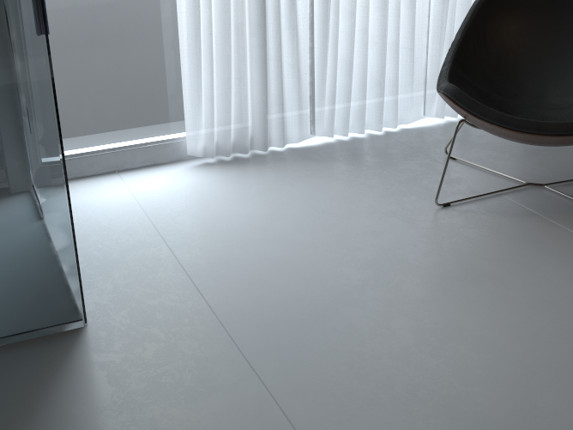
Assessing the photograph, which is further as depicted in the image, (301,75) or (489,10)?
(301,75)

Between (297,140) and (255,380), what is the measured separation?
1785 mm

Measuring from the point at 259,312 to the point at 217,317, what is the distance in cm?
12

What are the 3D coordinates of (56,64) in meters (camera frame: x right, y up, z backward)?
(-0.95, 0.62, -3.07)

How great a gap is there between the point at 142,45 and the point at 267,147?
72cm

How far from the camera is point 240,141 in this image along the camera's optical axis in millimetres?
3407

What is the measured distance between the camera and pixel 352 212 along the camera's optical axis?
2.85 meters

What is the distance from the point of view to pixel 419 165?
329 cm

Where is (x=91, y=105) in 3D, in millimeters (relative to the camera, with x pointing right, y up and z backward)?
(-837, 471, -3188)

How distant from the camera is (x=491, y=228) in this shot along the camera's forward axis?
2.71m

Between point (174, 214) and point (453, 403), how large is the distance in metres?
1.38

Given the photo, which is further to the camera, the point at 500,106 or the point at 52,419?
the point at 500,106

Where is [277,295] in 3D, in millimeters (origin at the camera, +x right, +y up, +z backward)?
(-28, -243, -2303)

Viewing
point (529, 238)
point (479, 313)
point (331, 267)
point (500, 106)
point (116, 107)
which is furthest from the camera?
point (116, 107)

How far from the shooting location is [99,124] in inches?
127

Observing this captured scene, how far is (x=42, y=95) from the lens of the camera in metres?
1.86

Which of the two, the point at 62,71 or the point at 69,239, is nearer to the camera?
the point at 69,239

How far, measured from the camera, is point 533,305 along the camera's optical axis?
224 cm

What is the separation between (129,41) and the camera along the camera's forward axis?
10.4 feet

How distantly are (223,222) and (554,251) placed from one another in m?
1.13

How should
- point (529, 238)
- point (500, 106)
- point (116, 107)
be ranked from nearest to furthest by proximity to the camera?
point (529, 238), point (500, 106), point (116, 107)

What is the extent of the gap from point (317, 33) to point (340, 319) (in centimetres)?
164

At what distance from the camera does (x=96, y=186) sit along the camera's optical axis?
10.3ft
